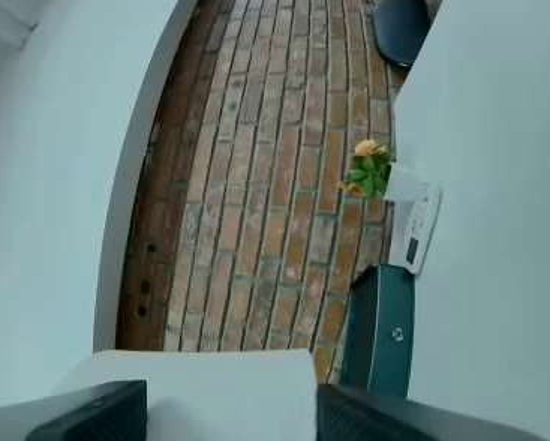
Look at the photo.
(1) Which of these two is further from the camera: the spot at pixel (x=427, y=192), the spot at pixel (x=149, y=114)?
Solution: spot at pixel (x=149, y=114)
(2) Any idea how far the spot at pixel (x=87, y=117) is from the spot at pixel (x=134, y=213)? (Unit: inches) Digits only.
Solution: 13.3
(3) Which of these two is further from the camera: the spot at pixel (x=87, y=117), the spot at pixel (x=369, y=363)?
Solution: spot at pixel (x=87, y=117)
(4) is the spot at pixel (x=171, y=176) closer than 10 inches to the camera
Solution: no
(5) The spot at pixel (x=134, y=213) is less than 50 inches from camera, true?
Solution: yes
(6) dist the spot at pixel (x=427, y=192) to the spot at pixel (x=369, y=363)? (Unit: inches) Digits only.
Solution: 12.1
